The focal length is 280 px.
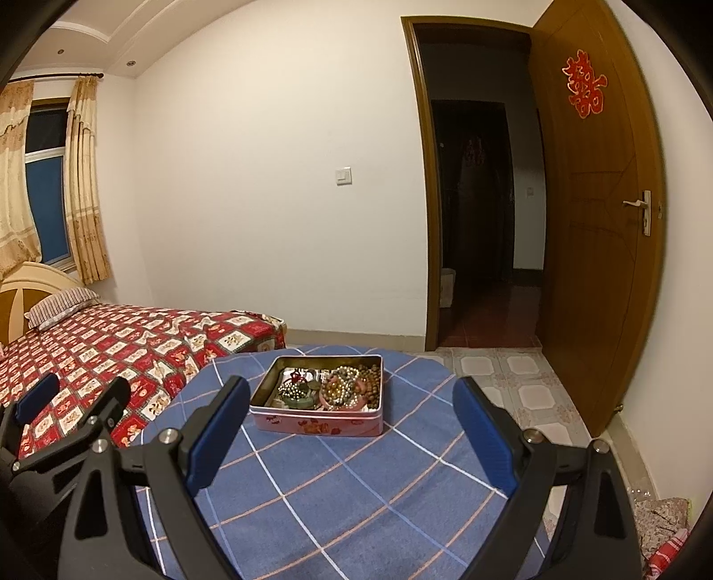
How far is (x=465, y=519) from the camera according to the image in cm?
20.3

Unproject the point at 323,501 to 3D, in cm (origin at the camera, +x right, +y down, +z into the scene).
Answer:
(-2.9, 23.0, 25.8)

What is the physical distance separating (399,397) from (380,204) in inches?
46.93

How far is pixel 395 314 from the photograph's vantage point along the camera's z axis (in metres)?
1.61

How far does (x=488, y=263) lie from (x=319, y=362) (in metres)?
2.89

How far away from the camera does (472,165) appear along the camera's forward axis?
97.00 inches

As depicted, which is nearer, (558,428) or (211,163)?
(558,428)

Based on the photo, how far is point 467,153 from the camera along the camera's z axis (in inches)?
95.74

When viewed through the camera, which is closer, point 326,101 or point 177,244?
point 326,101

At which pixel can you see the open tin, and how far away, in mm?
[317, 422], 354 mm

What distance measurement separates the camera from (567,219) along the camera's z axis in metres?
1.06

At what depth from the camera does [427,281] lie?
148.9cm

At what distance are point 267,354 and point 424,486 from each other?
41.9 centimetres

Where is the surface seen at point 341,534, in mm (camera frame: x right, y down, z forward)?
(-8, 243, 214)

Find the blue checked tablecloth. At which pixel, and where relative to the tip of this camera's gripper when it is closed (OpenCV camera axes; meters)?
(356, 490), offset (0.009, 0.184, 0.140)

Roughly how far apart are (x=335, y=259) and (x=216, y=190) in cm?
96.3

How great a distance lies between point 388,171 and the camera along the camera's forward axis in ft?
4.30

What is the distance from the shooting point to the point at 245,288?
1.80 meters

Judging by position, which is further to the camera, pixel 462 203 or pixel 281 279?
pixel 462 203
